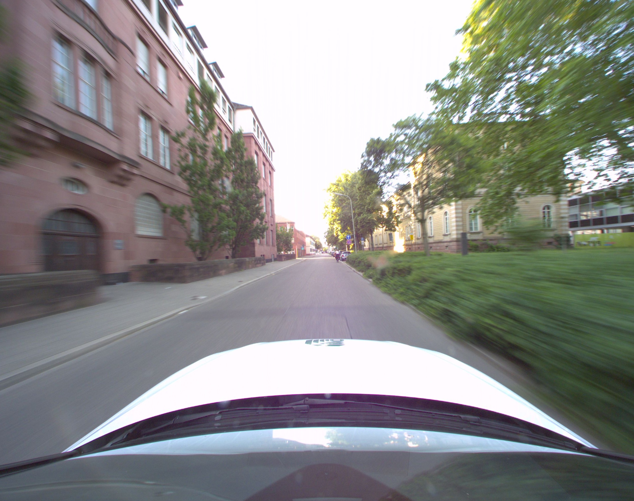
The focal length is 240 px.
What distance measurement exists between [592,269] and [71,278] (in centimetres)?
1133

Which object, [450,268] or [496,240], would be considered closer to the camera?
[450,268]

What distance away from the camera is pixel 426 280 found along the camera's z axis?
237 inches

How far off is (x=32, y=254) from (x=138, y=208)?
5.45 m

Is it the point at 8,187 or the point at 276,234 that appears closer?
the point at 8,187

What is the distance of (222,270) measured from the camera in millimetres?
15823

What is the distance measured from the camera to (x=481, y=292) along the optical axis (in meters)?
3.90

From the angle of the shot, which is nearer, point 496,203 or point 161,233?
point 161,233

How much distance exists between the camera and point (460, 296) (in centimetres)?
417

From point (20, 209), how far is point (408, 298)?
41.1ft

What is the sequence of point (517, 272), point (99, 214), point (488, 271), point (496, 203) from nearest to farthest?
point (517, 272) < point (488, 271) < point (99, 214) < point (496, 203)

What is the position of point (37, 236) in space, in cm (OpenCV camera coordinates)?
(-976, -43, 814)

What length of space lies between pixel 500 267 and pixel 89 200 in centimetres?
1455

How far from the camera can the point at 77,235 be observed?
9.76 meters

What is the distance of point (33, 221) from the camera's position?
8068 millimetres

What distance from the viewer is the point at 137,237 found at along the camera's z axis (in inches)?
489

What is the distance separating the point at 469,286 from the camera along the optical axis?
433 centimetres

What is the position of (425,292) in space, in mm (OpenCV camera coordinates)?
(2462, 1015, 5591)

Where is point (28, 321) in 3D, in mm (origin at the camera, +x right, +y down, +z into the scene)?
(-6727, 1635, 5443)

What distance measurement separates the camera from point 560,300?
102 inches

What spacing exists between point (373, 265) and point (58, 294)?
13116 mm

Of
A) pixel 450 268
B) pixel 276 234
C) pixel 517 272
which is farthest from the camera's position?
pixel 276 234

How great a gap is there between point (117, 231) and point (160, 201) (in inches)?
143
